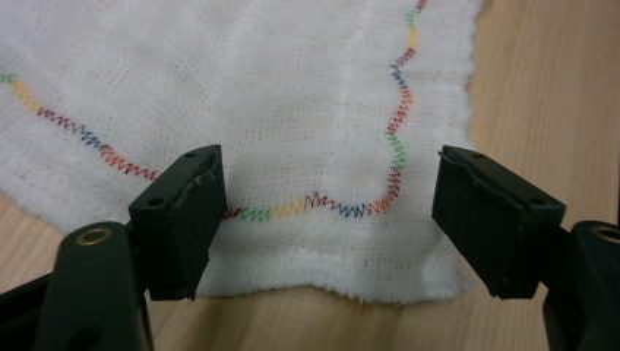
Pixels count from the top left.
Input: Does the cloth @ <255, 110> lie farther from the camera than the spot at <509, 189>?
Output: Yep.
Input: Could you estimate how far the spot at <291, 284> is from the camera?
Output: 10.0cm.
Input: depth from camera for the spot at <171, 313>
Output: 8.4cm.
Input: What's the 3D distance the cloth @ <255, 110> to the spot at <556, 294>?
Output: 10.3cm.
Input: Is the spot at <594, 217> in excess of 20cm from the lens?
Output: Nope.
